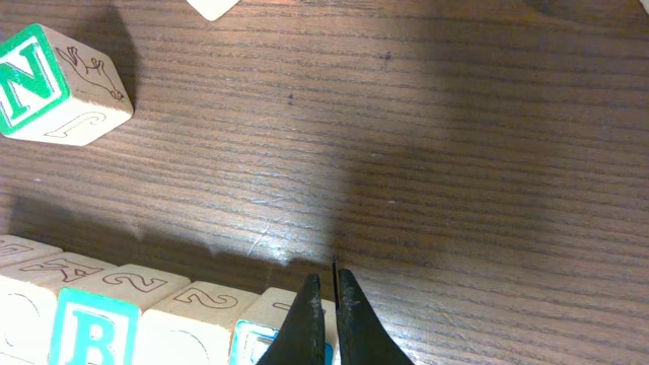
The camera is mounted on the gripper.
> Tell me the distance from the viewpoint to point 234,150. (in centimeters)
12.7 cm
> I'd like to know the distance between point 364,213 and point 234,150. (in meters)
0.055 m
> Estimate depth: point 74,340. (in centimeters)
10.4 cm
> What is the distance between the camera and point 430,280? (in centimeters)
11.6 cm
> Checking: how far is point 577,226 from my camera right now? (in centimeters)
10.8 cm
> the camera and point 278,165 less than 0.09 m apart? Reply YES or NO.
NO
